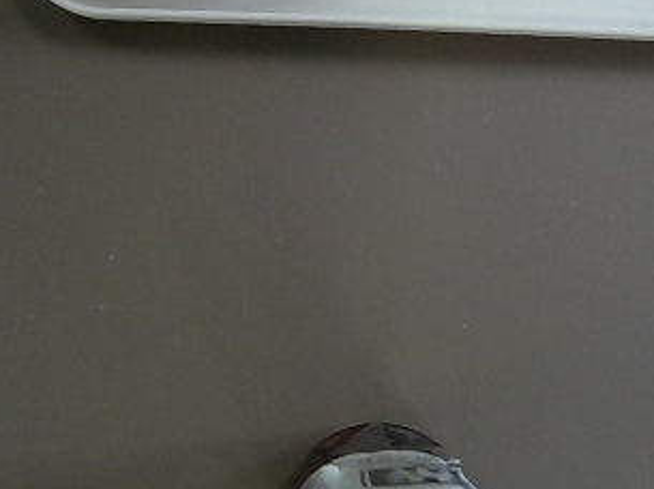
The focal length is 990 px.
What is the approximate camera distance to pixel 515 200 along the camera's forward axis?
0.36 meters

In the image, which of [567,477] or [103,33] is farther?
[103,33]

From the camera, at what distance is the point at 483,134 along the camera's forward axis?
35.9cm

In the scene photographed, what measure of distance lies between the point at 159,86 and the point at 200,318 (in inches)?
3.42

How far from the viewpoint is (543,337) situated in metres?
0.35

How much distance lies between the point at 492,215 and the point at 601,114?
0.06 m

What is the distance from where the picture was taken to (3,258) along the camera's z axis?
0.36 meters

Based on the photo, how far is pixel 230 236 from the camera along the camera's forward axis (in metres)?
0.36

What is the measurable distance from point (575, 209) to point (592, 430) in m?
0.08

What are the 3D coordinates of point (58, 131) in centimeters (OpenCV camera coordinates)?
(-9.9, -4.1, 36.3)

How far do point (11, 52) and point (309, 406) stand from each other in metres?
0.17

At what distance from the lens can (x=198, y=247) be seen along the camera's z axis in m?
0.36

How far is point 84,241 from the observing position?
0.36m

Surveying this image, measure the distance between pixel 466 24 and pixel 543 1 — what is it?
1.26 inches

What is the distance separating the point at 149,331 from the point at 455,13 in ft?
0.53

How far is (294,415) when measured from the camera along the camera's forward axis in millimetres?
349

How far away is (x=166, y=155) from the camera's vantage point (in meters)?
0.36

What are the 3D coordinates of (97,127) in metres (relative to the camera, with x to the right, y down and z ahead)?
(-0.084, -0.043, 0.363)

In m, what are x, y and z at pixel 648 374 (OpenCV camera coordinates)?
(0.112, 0.045, 0.347)
